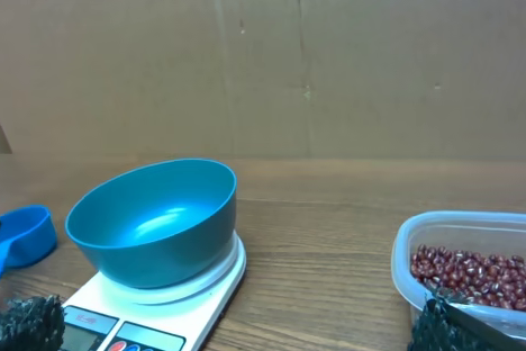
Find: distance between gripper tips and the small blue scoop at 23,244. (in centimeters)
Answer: 45 cm.
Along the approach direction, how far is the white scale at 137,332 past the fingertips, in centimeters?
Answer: 16 cm.
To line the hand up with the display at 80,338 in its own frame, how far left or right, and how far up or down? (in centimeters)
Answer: Left: 14 cm / down: 19 cm.
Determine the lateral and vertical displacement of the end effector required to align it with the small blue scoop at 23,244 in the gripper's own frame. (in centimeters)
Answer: Left: 27 cm / down: 18 cm.
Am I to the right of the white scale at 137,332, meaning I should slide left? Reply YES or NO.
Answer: YES.
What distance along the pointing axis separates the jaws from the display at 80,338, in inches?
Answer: 6 in.
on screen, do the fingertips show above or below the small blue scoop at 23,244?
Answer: Below.
